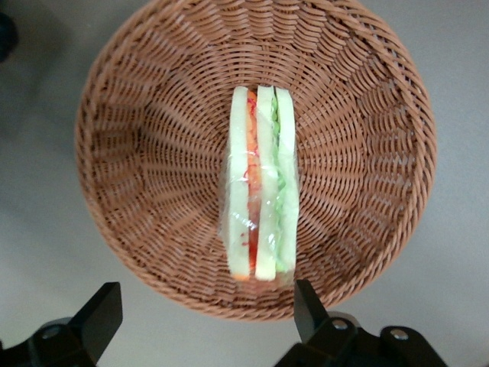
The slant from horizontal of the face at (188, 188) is 2 degrees.
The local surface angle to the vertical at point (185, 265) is 31 degrees.
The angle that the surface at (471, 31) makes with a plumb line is 90 degrees.
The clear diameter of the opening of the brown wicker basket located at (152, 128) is 27.5 cm.
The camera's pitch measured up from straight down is 18 degrees.
